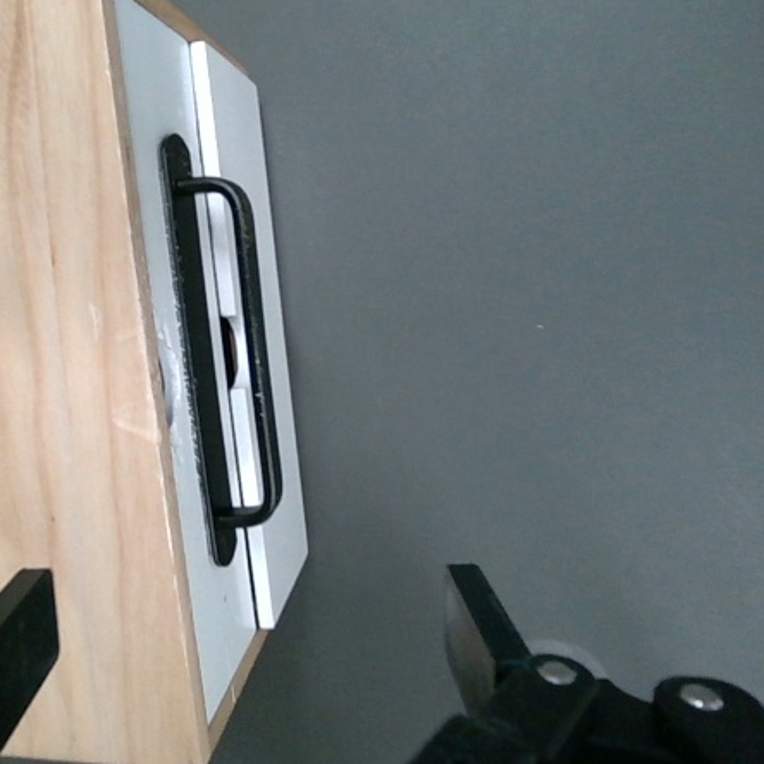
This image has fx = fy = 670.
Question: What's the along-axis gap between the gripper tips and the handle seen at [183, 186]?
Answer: About 145 mm

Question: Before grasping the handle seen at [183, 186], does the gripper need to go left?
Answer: Yes

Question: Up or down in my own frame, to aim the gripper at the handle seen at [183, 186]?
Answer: Up

